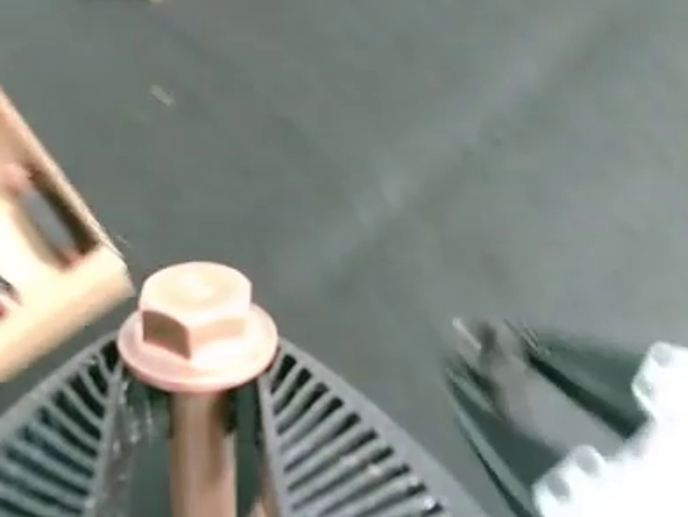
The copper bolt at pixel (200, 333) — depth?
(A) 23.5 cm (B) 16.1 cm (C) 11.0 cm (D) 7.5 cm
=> (C)
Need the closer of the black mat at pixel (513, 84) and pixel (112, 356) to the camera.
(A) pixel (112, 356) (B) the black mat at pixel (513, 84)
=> (A)
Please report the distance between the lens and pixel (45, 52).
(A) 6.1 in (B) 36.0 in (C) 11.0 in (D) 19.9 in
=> (D)
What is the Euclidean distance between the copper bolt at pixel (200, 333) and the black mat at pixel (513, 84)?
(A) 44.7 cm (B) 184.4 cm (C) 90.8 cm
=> (A)
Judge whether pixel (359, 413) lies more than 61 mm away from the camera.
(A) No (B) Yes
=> (B)
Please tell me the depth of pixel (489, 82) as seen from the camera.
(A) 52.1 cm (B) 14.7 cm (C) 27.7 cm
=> (A)
